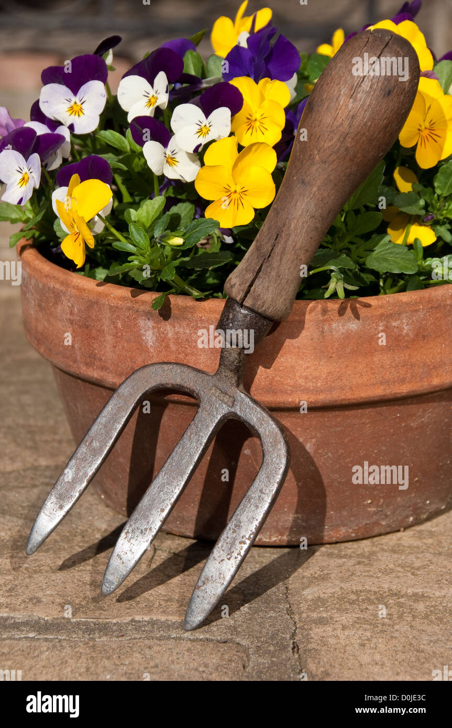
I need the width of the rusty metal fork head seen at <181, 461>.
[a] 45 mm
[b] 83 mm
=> b
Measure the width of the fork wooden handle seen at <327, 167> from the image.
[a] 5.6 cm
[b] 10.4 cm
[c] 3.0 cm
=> c
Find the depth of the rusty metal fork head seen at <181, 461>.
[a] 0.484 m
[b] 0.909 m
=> a
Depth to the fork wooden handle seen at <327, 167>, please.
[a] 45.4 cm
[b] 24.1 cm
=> a
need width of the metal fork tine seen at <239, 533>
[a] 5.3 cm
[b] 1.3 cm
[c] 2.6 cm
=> b
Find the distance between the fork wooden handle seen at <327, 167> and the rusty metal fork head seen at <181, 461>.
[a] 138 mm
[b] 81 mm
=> a
